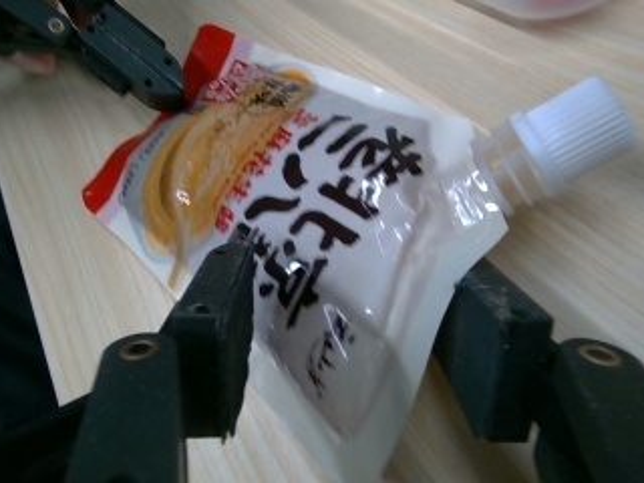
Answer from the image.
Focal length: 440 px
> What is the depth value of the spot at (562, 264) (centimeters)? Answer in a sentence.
The camera is 10.4 centimetres from the spot at (562, 264).
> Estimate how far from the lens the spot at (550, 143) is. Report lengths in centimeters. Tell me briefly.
Roughly 9.8 centimetres from the viewpoint.
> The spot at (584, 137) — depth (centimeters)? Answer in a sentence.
I'd say 9.7 centimetres.
